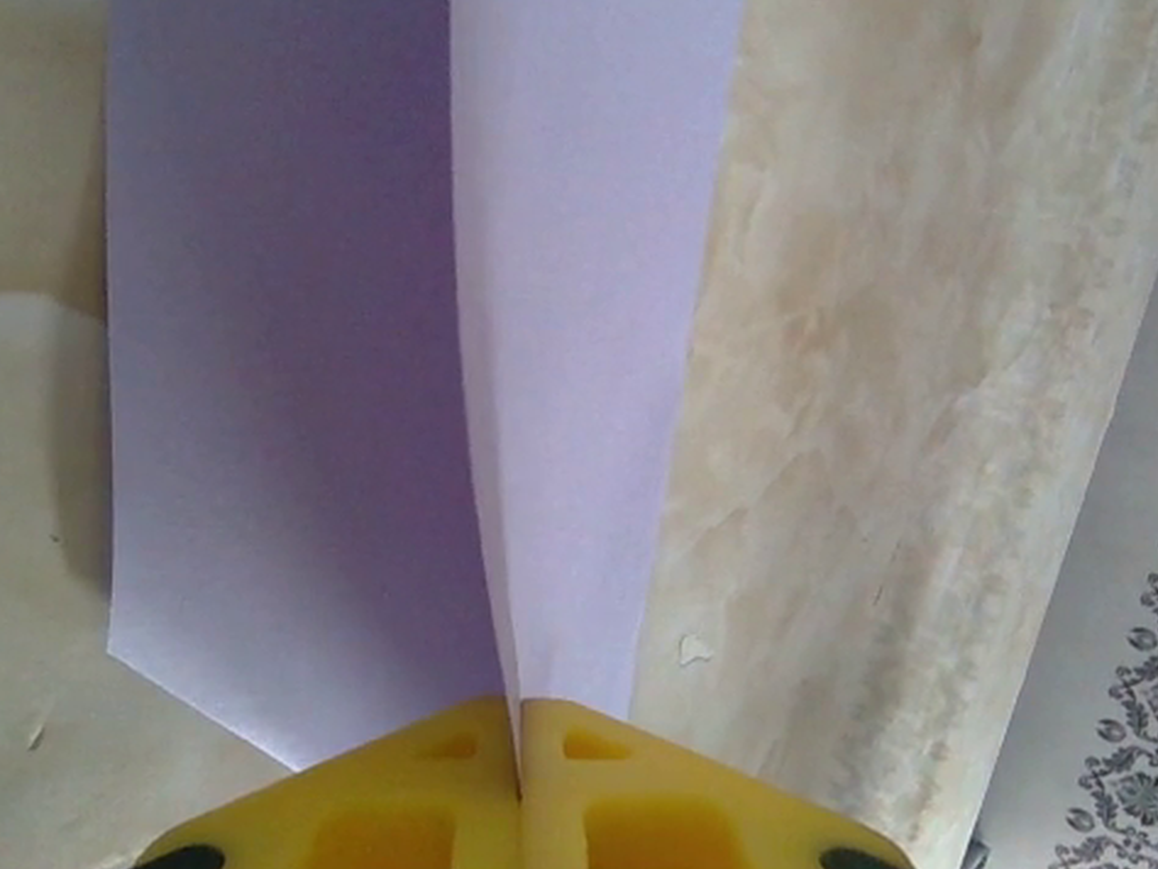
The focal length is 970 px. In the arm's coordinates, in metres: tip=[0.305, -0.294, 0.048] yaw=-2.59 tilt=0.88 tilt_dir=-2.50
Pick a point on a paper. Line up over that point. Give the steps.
Paper: pixel (296, 521)
Going straight down, the gripper lands at: (324, 630)
Error right in the image ≈ -0.002 m
Error up in the image ≈ 0.015 m
Image right, in the arm's axes = (cos(yaw), sin(yaw)) = (cos(-2.59), sin(-2.59)) = (-0.852, -0.524)
Image up, in the arm's axes = (-sin(yaw), cos(yaw)) = (0.524, -0.852)
Move = error right × image right + error up × image up = -0.002 × (-0.852, -0.524) + 0.015 × (0.524, -0.852) = (0.010, -0.012) m
Goal = tip + move = (0.305, -0.294) + (0.010, -0.012) = (0.315, -0.306) m
Distance to move = √(0.010² + (-0.012)²) = 0.016 m
Lined up before moving (within 0.02 m)? 0.016 < 0.02, so yes
